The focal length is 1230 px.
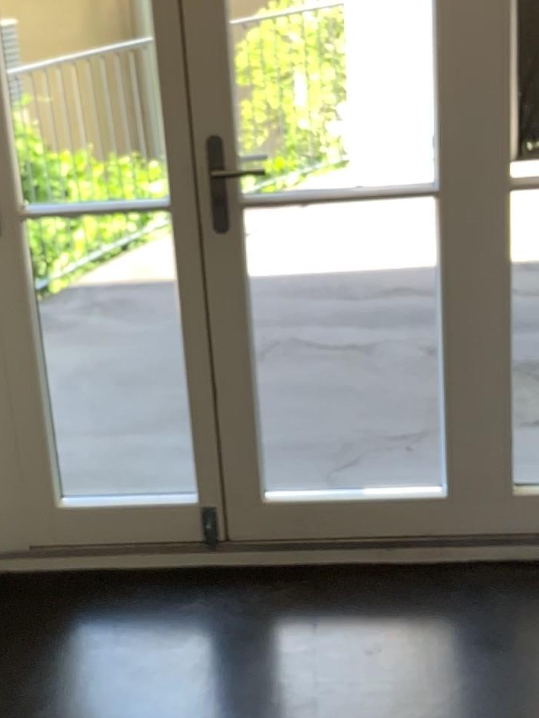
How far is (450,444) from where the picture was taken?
3.01m

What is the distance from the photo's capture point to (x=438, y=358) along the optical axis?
9.73ft

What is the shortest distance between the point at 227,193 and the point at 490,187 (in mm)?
604

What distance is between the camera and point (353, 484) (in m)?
3.39

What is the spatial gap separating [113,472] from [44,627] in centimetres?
44

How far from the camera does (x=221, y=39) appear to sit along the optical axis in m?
2.74

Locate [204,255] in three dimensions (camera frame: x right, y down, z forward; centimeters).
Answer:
(-15, -25, 291)

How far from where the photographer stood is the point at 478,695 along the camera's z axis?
2603mm

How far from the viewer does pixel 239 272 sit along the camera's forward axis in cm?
293

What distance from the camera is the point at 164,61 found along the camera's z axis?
2.75 meters

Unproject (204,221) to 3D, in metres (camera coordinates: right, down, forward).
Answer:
(-0.15, -0.32, 2.88)

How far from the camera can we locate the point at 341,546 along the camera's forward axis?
3.14 meters

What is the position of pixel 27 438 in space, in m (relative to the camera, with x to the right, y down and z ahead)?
(-0.61, 0.20, 3.08)

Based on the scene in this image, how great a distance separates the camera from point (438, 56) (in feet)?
8.91
